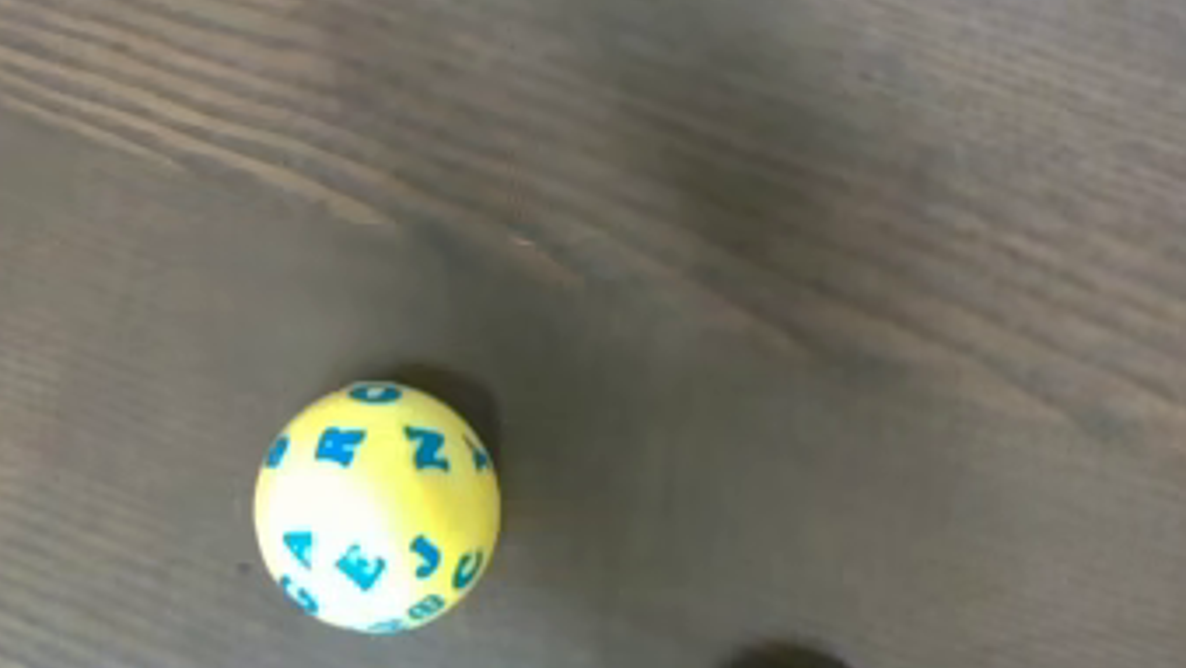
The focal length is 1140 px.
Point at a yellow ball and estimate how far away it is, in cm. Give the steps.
Position in the image: (379, 480)
Edges: (377, 382), (377, 631)
Span in the image = 631 - 382 = 249 px
Actual span ≈ 6.4 cm
Distance from the camera = focal length × actual span / span in the image = 1140 × 6.4 / 249 = 29.3 cm
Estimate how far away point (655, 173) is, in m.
0.38
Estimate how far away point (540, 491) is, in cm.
34.7
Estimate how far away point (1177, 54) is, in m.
0.39
